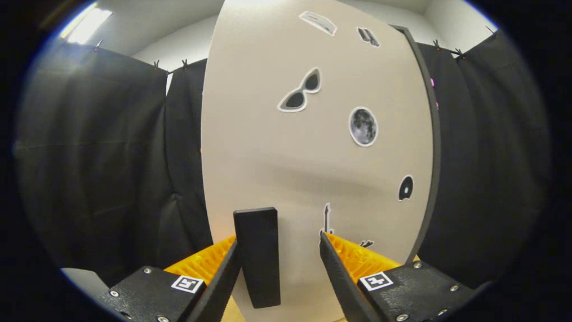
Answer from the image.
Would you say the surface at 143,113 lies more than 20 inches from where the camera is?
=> Yep.
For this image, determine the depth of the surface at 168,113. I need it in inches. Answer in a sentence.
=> In camera coordinates, the surface at 168,113 has a depth of 39.3 inches.
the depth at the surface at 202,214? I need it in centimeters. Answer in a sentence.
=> The camera sees the surface at 202,214 at a depth of 100.4 centimeters.
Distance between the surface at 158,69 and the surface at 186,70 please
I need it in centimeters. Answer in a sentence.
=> The surface at 158,69 and the surface at 186,70 sit about 23.7 centimeters from each other.
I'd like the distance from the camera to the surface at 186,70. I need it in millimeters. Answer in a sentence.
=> The surface at 186,70 has a depth from the camera of 1007 millimeters.
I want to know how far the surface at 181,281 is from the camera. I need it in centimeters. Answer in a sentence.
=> The surface at 181,281 is at a depth of 6.2 centimeters.
